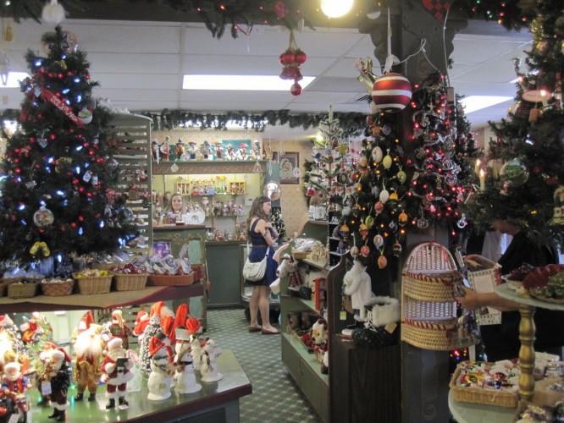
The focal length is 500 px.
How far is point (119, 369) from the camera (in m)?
2.60
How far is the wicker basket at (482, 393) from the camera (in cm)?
193.4
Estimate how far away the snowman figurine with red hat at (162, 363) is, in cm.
269.7
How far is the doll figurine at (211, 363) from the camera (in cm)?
292.6
